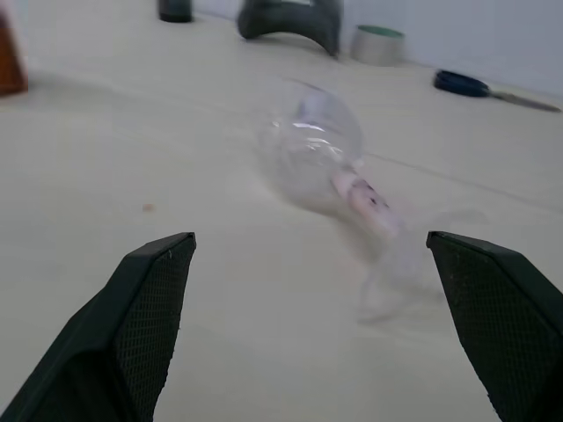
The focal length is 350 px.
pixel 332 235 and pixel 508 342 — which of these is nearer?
pixel 508 342

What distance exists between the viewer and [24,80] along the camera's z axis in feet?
1.118

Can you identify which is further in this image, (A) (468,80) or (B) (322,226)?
(A) (468,80)

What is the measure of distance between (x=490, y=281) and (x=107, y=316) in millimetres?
77

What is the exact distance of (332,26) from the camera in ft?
1.845

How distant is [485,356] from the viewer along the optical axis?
0.251 ft

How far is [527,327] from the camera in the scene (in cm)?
6.4

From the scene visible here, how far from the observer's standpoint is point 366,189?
22.1cm

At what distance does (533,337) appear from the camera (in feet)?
0.205

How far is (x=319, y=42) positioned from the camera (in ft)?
1.908

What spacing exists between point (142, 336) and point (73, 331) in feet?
0.039

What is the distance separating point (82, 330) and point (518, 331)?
80 millimetres

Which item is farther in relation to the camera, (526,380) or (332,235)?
(332,235)

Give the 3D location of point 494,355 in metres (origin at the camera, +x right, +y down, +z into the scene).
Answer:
(0.047, 0.032, 0.073)

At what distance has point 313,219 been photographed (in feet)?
0.770

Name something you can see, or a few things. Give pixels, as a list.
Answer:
- clear stemmed wine glass [330, 158]

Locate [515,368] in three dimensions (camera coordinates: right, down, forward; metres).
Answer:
(0.047, 0.032, 0.067)
